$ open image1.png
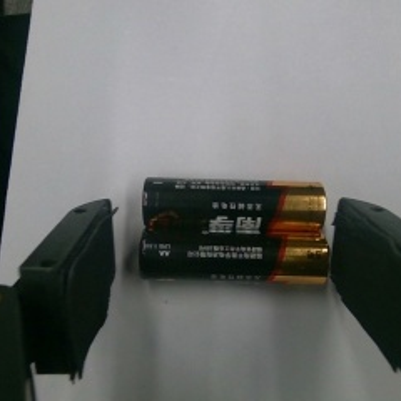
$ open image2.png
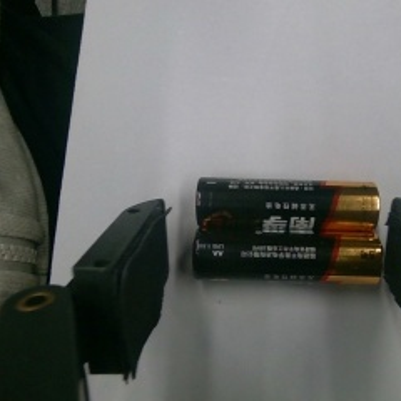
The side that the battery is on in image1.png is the right.
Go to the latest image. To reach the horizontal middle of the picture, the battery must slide left.
